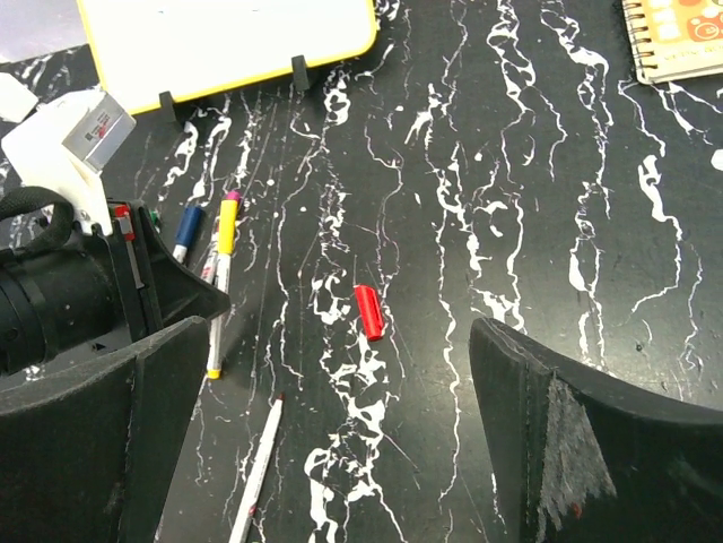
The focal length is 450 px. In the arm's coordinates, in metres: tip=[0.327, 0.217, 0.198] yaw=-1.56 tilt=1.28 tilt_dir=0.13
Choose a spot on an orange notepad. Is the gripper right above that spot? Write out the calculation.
Orange notepad: pixel (676, 34)
Where the gripper would land: (433, 390)
Gap right in the image ≈ 0.203 m
Gap up in the image ≈ 0.250 m
Image right, in the arm's axes = (cos(yaw), sin(yaw)) = (cos(-1.56), sin(-1.56)) = (0.011, -1.000)
Image up, in the arm's axes = (-sin(yaw), cos(yaw)) = (1.000, 0.011)
Move = gap right × image right + gap up × image up = 0.203 × (0.011, -1.000) + 0.250 × (1.000, 0.011) = (0.252, -0.200) m
Goal = tip + move = (0.327, 0.217) + (0.252, -0.200) = (0.579, 0.017) m
Length of the move = √(0.252² + (-0.200)²) = 0.322 m
Lined up (within 0.02 m)? 0.322 ≥ 0.02, so no
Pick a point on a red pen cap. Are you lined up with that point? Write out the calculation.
Red pen cap: pixel (367, 300)
Where the gripper would land: (433, 390)
Gap right in the image ≈ -0.044 m
Gap up in the image ≈ 0.067 m
Image right, in the arm's axes = (cos(yaw), sin(yaw)) = (cos(-1.56), sin(-1.56)) = (0.011, -1.000)
Image up, in the arm's axes = (-sin(yaw), cos(yaw)) = (1.000, 0.011)
Move = gap right × image right + gap up × image up = -0.044 × (0.011, -1.000) + 0.067 × (1.000, 0.011) = (0.067, 0.045) m
Goal = tip + move = (0.327, 0.217) + (0.067, 0.045) = (0.394, 0.262) m
Length of the move = √(0.067² + 0.045²) = 0.081 m
Lined up (within 0.02 m)? 0.081 ≥ 0.02, so no
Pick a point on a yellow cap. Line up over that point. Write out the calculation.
Yellow cap: pixel (229, 206)
Where the gripper would land: (433, 390)
Gap right in the image ≈ -0.174 m
Gap up in the image ≈ 0.171 m
Image right, in the arm's axes = (cos(yaw), sin(yaw)) = (cos(-1.56), sin(-1.56)) = (0.011, -1.000)
Image up, in the arm's axes = (-sin(yaw), cos(yaw)) = (1.000, 0.011)
Move = gap right × image right + gap up × image up = -0.174 × (0.011, -1.000) + 0.171 × (1.000, 0.011) = (0.169, 0.176) m
Goal = tip + move = (0.327, 0.217) + (0.169, 0.176) = (0.496, 0.393) m
Length of the move = √(0.169² + 0.176²) = 0.244 m
Already lined up (within 0.02 m)? 0.244 ≥ 0.02, so no
